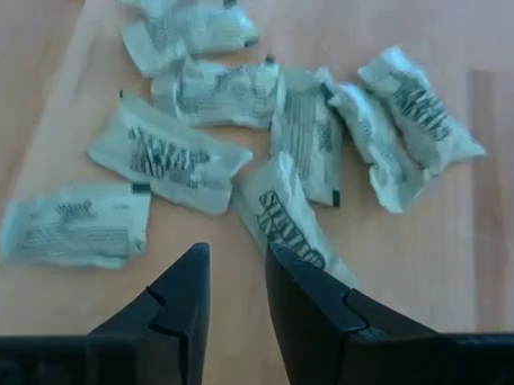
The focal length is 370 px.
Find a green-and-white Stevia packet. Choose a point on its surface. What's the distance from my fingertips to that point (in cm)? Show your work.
Where the fingertips would meet: at (247, 264), depth ≈ 10.9 cm
Green-and-white Stevia packet: at (442, 144), depth ≈ 13.8 cm
Forward = object depth - fingertip depth = 13.8 - 10.9 = 2.9 cm
Right of the fingertips ≈ 7.7 cm
Down from the fingertips ≈ -4.0 cm
Straight-line distance = √(forward² + right² + down²) = √(2.9² + 7.7² + (-4.0)²) = 9.1 cm
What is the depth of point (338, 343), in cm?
6.4
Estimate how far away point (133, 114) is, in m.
0.143
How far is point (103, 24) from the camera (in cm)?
16.6
